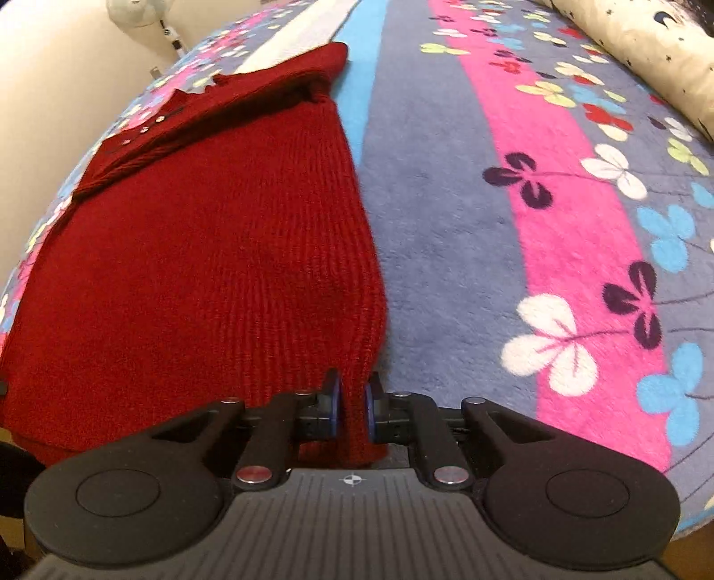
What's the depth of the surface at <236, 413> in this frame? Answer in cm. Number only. 8.3
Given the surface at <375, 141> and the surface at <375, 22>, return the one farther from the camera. surface at <375, 22>
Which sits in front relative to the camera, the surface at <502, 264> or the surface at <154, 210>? surface at <502, 264>
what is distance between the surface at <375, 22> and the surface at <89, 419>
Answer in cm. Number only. 82.9
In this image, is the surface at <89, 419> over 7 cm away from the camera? yes
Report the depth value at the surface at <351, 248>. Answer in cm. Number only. 18.9
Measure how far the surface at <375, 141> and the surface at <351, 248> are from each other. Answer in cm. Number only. 15.1
